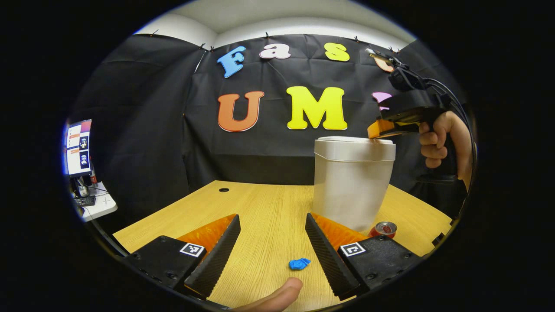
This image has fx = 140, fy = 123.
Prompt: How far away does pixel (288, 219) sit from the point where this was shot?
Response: That's 38.1 centimeters.

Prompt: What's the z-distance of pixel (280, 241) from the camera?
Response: Around 27.5 centimeters.

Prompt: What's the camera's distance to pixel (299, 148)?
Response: Maybe 73.3 centimeters.

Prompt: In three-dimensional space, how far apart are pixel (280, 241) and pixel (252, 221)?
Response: It comes to 12.0 centimeters.

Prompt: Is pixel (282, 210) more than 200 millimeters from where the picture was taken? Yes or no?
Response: yes

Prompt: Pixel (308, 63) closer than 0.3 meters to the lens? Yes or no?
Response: no

